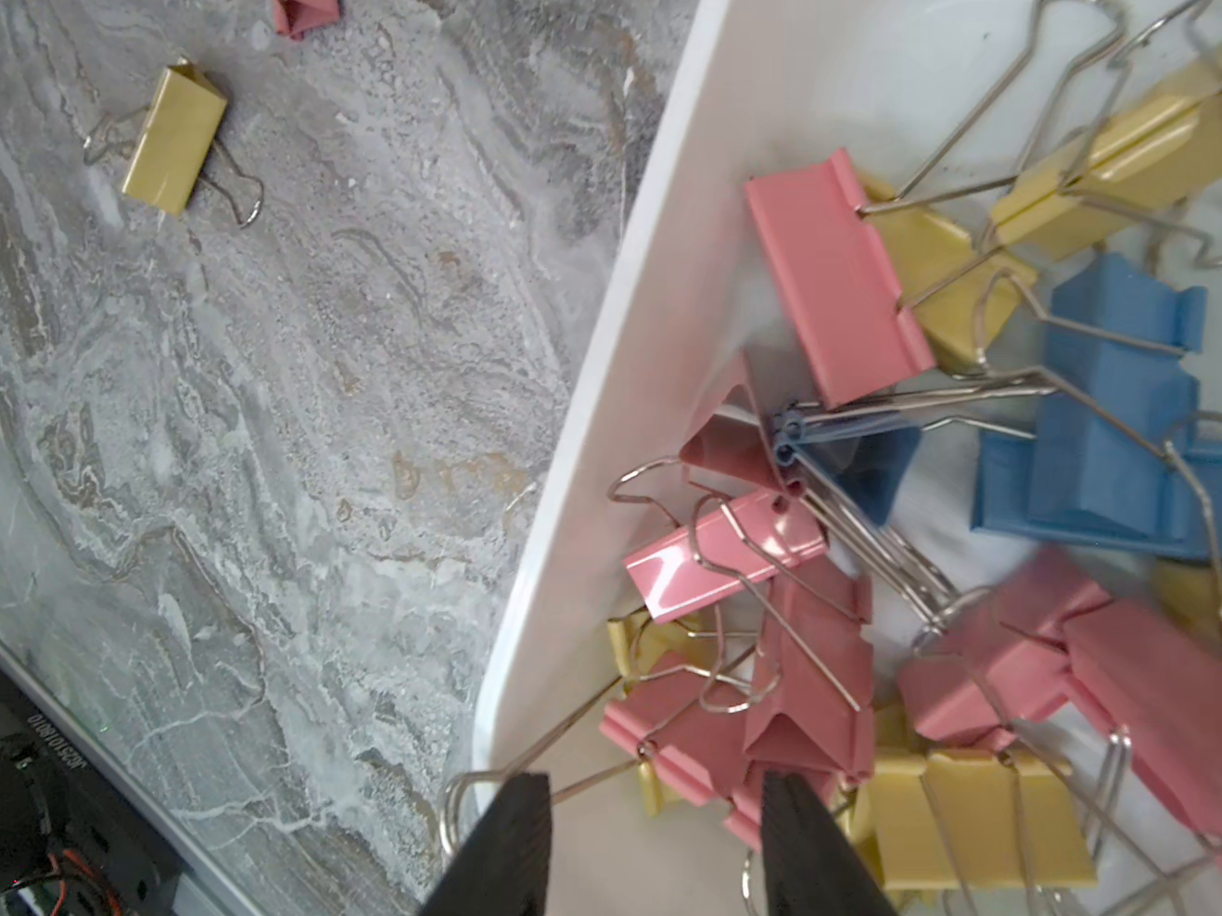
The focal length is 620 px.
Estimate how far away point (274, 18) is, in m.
0.221
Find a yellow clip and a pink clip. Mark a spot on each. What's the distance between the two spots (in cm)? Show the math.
Yellow clip: at (186, 112), depth ≈ 23.5 cm
Pink clip: at (835, 274), depth ≈ 13.8 cm
Offset in the image plane ≈ 23.3 cm
Depth offset = 23.5 - 13.8 = 9.7 cm
Distance = sqrt(offset in the image plane^2 + depth offset^2) = sqrt(23.3^2 + 9.7^2) = 25.2 cm
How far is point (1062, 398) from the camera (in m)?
0.131
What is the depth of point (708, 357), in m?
0.162
